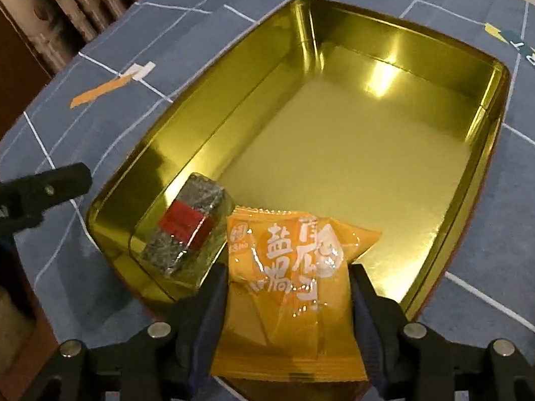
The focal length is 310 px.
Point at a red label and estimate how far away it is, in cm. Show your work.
Pixel: (181, 221)
Edge pixels: (177, 239), (195, 209)
Span in the image = √((195 − 177)² + (239 − 209)²) = 35 px
True span ≈ 1.8 cm
Distance from the camera = focal length × true span ÷ span in the image = 310 × 1.8 ÷ 35 = 15.9 cm
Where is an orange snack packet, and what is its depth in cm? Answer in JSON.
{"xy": [290, 310], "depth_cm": 10.2}
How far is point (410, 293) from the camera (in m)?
0.155
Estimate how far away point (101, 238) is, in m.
0.162
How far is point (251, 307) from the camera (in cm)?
10.4
